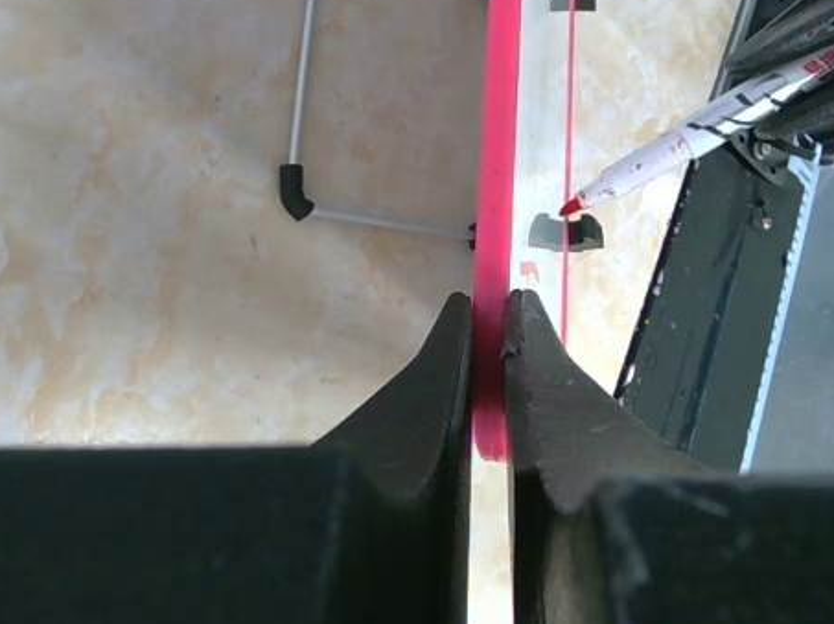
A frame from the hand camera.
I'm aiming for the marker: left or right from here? right
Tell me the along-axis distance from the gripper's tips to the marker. 5.8 cm
